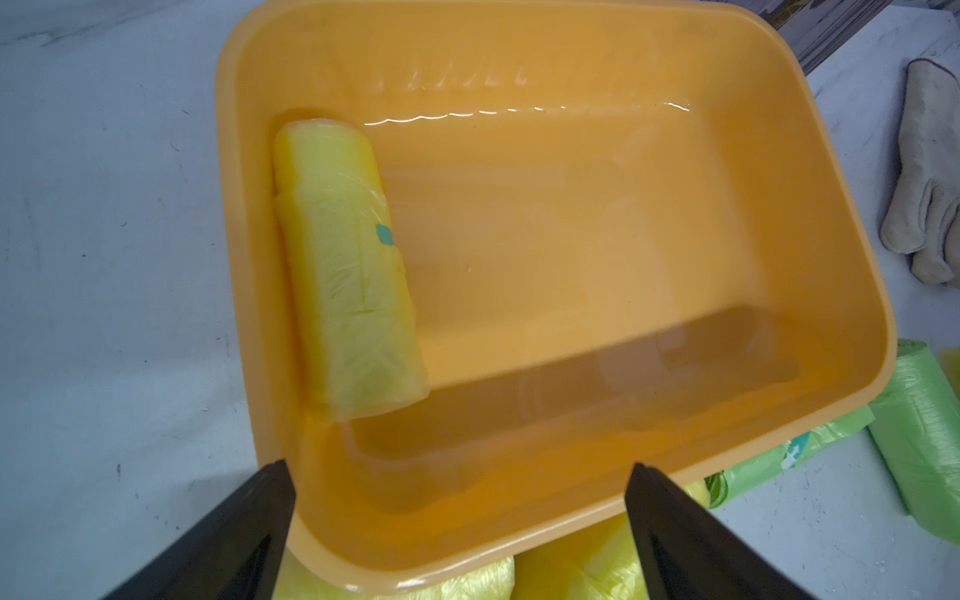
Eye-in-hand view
the green roll at pixel (758, 469) horizontal side vs hand	right
the green roll at pixel (758, 469) distance along gripper axis	66 millimeters
